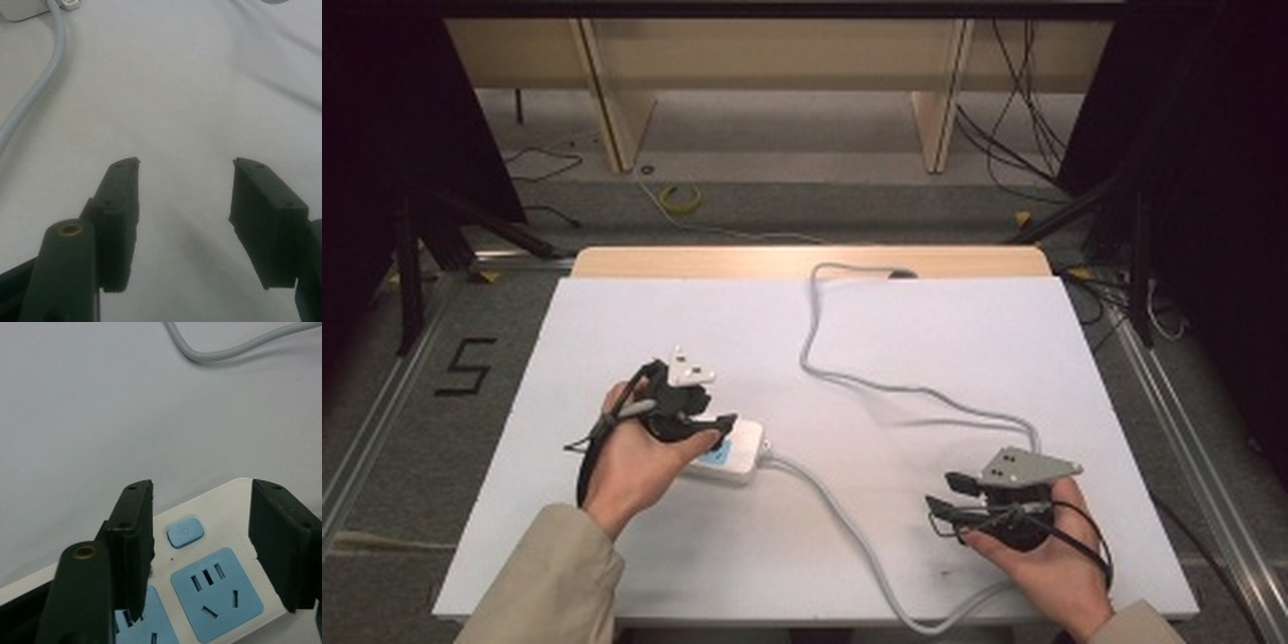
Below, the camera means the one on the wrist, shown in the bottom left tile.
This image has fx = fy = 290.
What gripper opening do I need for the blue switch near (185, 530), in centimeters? The breadth of the blue switch near (185, 530) is about 1.2 cm.
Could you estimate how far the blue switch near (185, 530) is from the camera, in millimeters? In camera coordinates, the blue switch near (185, 530) has a depth of 151 mm.
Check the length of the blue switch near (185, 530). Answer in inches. From one end to the other, the blue switch near (185, 530) is roughly 0.7 in.
